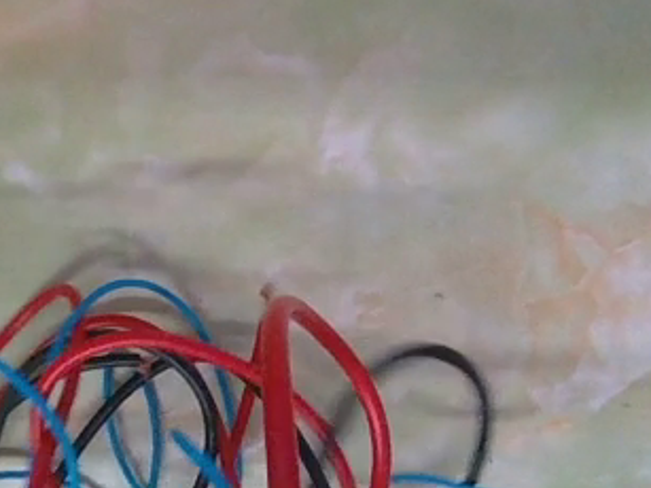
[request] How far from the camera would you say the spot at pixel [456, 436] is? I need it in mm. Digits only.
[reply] 209
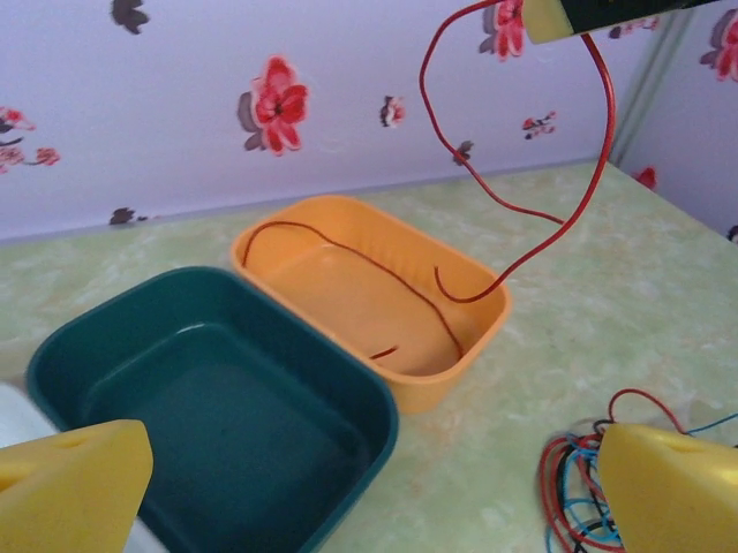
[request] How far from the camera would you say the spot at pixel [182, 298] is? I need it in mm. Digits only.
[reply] 395
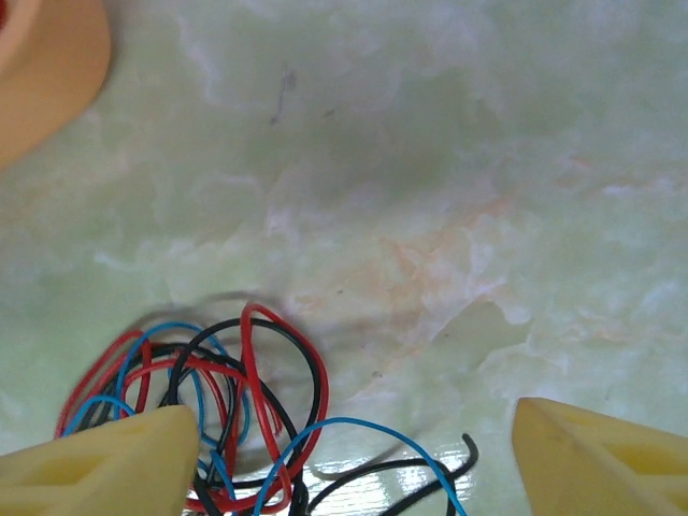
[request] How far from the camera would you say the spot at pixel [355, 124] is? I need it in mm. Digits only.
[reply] 192
